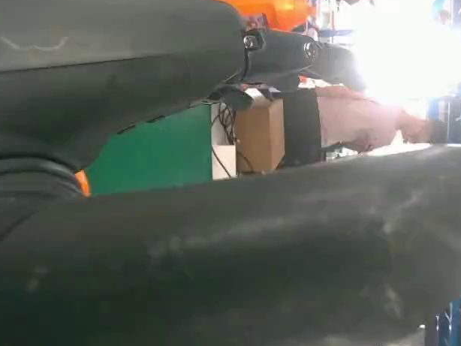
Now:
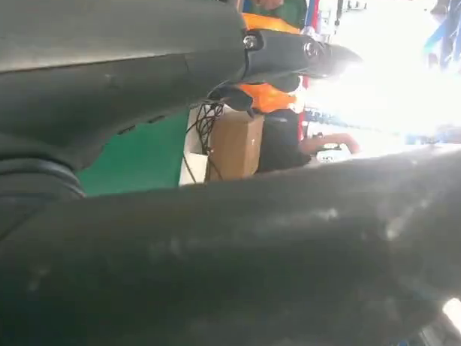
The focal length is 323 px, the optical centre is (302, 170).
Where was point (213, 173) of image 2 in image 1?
[242, 162]
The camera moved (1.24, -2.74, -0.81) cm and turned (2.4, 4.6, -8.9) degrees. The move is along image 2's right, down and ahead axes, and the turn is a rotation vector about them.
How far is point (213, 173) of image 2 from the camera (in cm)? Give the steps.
Match in image 1: (242, 162)
Lens distortion: small
Without the rotation = (242, 162) rotated by (-2.4, -4.6, 8.9) degrees = (216, 164)
Disparity in y = 164 − 173 = -9 px, too small to triangulate
Depth ≈ 102.7 cm
